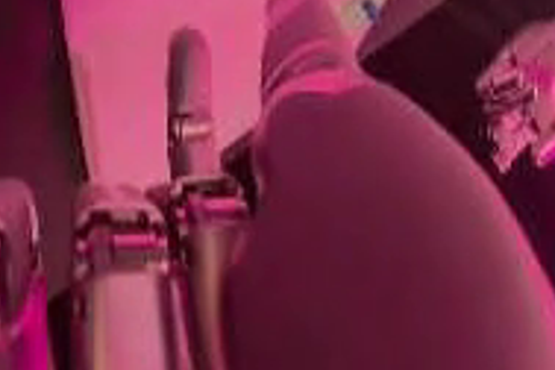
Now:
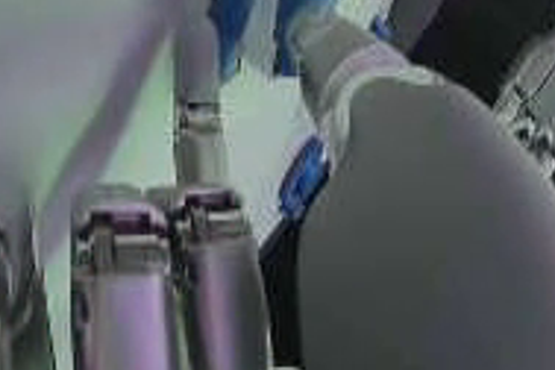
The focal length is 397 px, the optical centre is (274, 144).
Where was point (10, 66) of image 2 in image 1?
out of view
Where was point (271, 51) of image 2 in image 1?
out of view
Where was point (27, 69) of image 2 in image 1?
out of view
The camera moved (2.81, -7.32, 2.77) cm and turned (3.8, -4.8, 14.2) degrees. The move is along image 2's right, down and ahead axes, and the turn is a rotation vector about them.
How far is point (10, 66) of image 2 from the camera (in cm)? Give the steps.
In image 1: out of view, so can't triangulate
Estimated depth ~ 8.9 cm
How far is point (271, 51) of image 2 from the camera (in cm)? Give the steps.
In image 1: out of view, so can't triangulate
Estimated depth ~ 16.8 cm
